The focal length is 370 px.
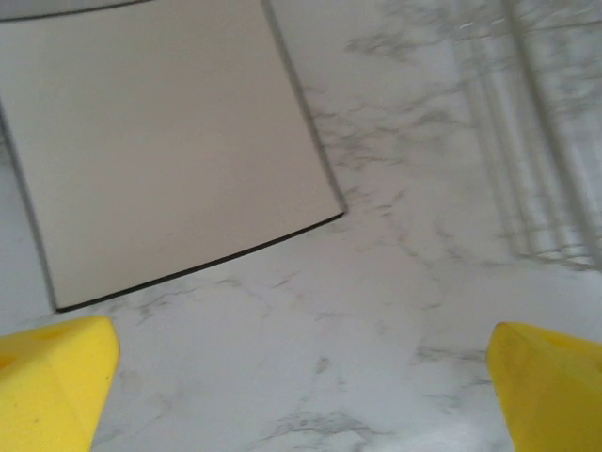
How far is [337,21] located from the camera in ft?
1.082

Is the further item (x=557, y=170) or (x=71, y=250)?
(x=71, y=250)

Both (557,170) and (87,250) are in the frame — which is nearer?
(557,170)

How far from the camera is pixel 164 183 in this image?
287 mm

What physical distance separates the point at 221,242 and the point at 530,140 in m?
0.300

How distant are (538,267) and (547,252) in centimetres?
1.8

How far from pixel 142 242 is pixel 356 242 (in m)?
0.168

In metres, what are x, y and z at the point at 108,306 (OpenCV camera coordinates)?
(-0.141, 0.060, 0.269)

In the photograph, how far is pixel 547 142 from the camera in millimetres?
231

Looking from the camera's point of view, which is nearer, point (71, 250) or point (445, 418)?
point (71, 250)

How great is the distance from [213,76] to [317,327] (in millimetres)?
222

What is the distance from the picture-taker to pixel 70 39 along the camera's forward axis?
29.0cm

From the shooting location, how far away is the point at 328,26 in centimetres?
32.8

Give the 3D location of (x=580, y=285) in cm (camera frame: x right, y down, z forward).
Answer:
(25.8, 5.6, 33.4)

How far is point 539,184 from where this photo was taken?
341 millimetres

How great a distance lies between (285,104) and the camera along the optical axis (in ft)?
1.023

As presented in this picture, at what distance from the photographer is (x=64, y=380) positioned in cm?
7.6

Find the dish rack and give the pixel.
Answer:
(541, 132)
